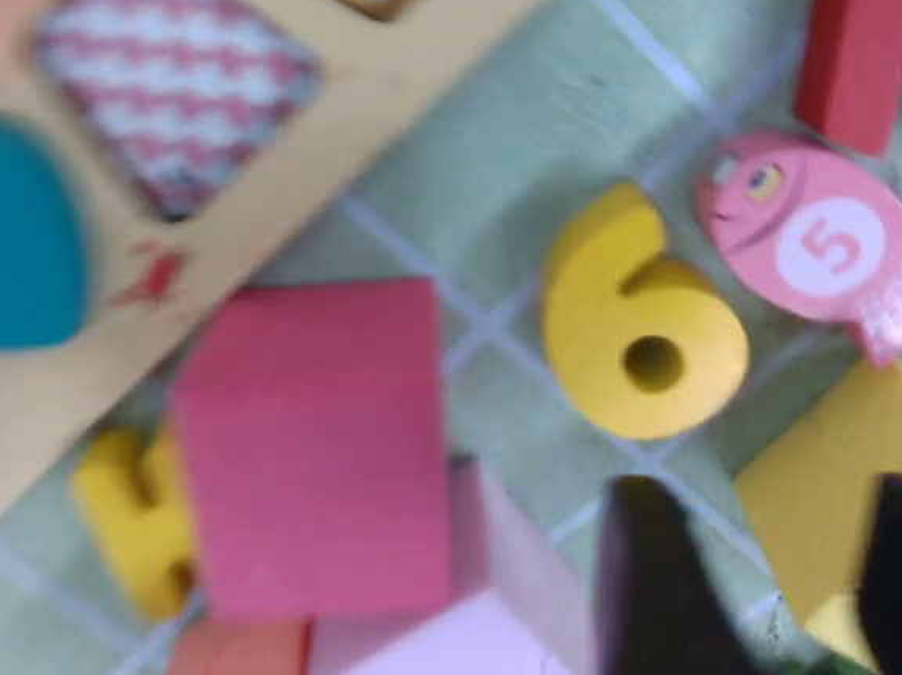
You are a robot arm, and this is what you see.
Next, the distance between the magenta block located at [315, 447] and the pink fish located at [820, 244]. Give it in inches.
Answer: 2.9 in
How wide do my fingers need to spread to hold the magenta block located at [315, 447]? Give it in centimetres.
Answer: 3.6 cm
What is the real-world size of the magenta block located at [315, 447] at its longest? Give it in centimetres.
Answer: 5.0 cm
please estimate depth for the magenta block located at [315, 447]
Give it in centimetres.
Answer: 12.7 cm
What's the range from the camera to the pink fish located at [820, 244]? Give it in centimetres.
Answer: 13.2 cm
